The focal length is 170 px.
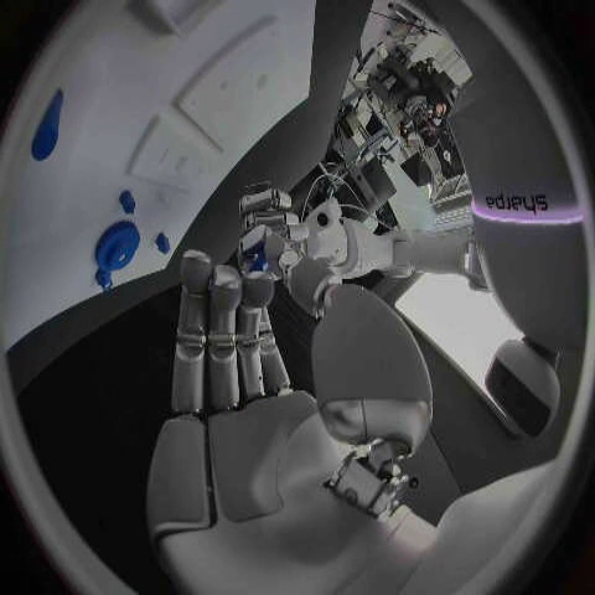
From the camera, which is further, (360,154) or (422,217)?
(422,217)

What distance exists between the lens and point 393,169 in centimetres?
228.6

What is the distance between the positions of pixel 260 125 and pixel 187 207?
0.153m

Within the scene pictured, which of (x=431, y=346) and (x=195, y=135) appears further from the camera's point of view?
(x=431, y=346)

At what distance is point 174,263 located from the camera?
33.3 cm

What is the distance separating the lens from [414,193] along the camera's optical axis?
228.5 cm

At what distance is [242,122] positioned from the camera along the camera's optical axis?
164 mm

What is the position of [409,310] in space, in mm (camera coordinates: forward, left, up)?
(2100, -1711, -149)

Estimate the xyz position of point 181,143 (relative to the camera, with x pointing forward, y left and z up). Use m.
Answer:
(0.119, 0.112, 0.125)

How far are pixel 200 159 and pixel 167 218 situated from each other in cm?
9.3

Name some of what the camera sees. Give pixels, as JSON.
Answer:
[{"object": "round blue disc", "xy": [118, 246]}]

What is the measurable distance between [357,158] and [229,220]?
1153 millimetres

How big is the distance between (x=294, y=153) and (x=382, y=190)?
3.404ft

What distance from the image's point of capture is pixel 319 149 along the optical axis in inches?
18.61

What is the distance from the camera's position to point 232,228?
0.500m

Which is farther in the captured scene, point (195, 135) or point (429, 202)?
point (429, 202)

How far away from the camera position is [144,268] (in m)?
0.226

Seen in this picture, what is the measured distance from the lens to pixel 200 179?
0.638ft
